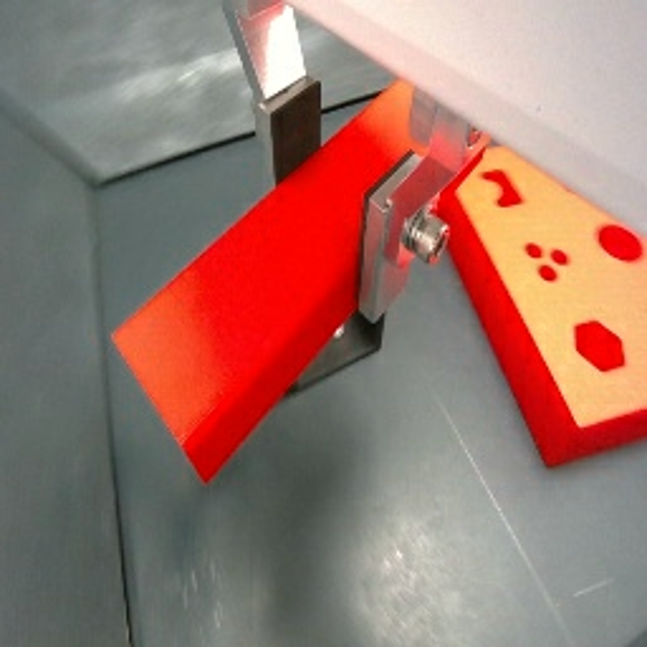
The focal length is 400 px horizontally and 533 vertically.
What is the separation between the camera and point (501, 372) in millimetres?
332

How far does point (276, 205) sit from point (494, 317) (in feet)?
0.830

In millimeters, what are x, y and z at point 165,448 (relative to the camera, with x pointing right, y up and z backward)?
(-118, -74, -307)

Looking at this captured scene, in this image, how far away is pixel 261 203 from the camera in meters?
0.145

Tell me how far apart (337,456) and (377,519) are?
0.046 meters

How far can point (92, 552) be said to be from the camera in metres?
0.250

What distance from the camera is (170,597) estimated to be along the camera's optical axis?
257mm

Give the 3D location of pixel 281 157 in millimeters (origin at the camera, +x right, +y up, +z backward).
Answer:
(-13, 47, -149)

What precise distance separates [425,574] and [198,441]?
211 mm

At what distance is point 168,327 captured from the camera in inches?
4.77

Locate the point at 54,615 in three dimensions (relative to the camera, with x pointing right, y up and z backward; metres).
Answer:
(-0.147, -0.123, -0.220)

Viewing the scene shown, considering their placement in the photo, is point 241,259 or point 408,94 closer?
point 241,259

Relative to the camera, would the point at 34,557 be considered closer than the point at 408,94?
No

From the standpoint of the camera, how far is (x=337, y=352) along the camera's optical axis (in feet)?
1.110

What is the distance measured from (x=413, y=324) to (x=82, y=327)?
0.293m

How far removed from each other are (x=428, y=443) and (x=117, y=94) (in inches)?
17.70

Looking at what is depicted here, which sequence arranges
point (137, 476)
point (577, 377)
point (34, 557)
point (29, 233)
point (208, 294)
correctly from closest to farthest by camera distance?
point (208, 294) → point (34, 557) → point (577, 377) → point (137, 476) → point (29, 233)

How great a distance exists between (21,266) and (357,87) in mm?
420

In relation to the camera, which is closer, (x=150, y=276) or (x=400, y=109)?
(x=400, y=109)

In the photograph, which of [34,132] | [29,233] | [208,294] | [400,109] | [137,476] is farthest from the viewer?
[34,132]

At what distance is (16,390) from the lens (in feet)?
0.899

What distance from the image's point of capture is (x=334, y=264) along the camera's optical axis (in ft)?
0.435

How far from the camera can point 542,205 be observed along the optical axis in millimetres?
354
